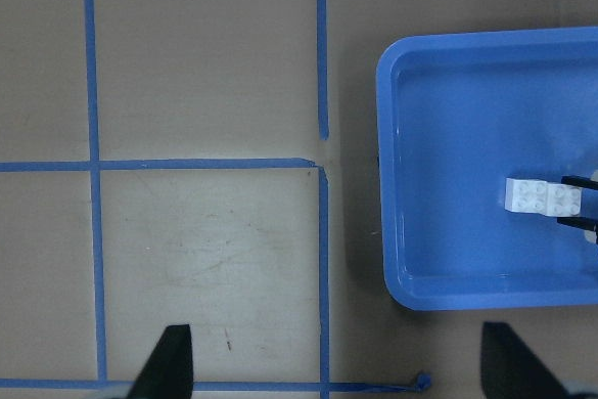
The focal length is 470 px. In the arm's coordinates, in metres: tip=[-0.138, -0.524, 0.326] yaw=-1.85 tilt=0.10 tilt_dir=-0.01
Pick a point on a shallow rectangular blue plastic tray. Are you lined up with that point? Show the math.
Shallow rectangular blue plastic tray: at (479, 109)
Spot straight below the gripper: (325, 208)
Error right in the picture ≈ 0.158 m
Error up in the picture ≈ 0.098 m
Picture right, in the arm's axes = (cos(yaw), sin(yaw)) = (cos(-1.85), sin(-1.85)) = (-0.276, -0.961)
Picture up, in the arm's axes = (-sin(yaw), cos(yaw)) = (0.961, -0.276)
Move = error right × picture right + error up × picture up = 0.158 × (-0.276, -0.961) + 0.098 × (0.961, -0.276) = (0.051, -0.179) m
Target = tip + move = (-0.138, -0.524) + (0.051, -0.179) = (-0.087, -0.703) m
Distance to move = √(0.051² + (-0.179)²) = 0.186 m
Lined up (within 0.02 m)? 0.186 ≥ 0.02, so no
